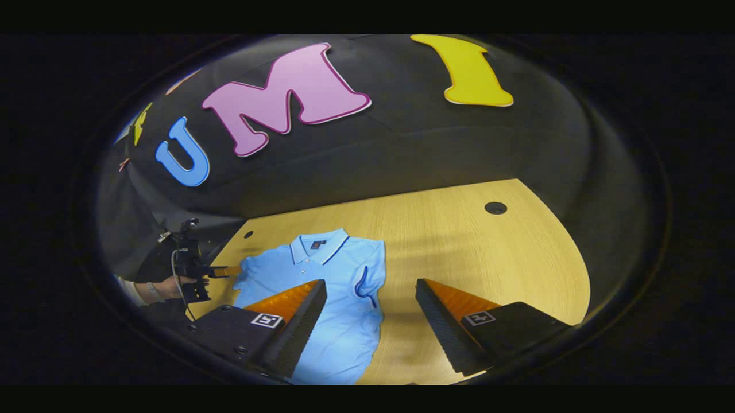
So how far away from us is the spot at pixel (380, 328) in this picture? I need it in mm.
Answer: 254mm
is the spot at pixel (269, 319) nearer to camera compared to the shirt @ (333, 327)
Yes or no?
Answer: yes
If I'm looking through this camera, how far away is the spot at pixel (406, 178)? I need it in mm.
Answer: 518mm
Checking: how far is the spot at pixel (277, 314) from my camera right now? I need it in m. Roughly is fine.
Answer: 0.08m
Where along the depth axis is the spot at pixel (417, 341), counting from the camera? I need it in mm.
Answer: 216mm
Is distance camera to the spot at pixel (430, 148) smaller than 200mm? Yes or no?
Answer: no
